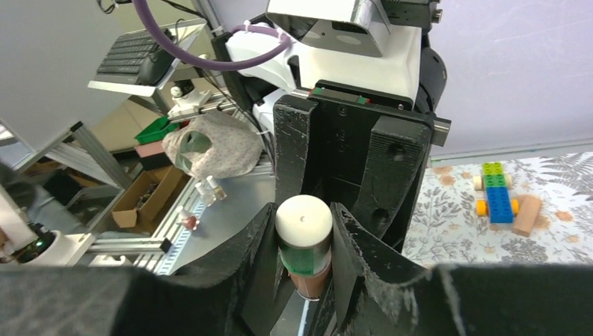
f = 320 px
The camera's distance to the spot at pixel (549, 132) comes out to 669 mm.
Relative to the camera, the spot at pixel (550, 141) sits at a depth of 683 mm.
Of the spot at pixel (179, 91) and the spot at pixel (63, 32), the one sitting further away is the spot at pixel (63, 32).
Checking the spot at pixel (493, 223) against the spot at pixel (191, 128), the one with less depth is the spot at pixel (493, 223).
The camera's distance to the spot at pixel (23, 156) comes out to 1823 mm.
